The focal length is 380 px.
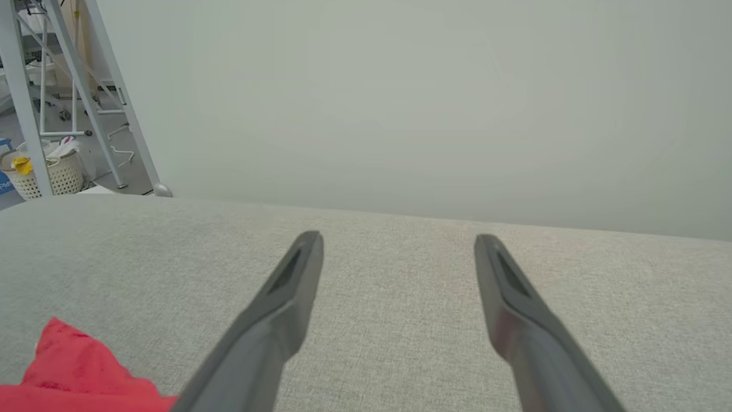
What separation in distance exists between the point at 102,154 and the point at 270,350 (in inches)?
70.11

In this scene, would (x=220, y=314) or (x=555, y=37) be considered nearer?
(x=220, y=314)

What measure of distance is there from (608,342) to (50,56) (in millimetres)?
2647

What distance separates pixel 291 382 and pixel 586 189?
1.587ft

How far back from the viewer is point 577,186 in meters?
0.54

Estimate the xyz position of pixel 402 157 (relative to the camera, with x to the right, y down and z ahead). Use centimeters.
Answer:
(5.7, -7.7, 60.8)

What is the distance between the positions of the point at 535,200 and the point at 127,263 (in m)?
0.53

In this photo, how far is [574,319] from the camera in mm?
282

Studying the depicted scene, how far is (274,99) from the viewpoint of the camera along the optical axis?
635 mm

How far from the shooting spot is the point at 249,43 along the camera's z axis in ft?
1.97

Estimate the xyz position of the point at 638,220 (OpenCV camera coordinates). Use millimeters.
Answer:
(392, 21, 528)

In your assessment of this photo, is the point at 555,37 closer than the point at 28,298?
No

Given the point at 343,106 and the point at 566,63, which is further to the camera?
the point at 343,106

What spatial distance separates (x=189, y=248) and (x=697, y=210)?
2.103 feet

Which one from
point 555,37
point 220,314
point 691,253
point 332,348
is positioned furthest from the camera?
point 555,37

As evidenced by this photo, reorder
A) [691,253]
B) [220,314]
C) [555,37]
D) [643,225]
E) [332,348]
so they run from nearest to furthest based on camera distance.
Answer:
[332,348] < [220,314] < [691,253] < [555,37] < [643,225]

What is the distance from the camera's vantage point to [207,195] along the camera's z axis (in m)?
0.80

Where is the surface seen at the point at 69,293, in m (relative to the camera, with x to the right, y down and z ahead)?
(-0.261, 0.077, 0.341)

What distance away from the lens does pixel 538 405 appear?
6.5 centimetres

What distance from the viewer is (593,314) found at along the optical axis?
0.29m

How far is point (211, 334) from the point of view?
285mm

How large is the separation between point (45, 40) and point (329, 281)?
7.953 ft

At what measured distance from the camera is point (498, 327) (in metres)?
0.08
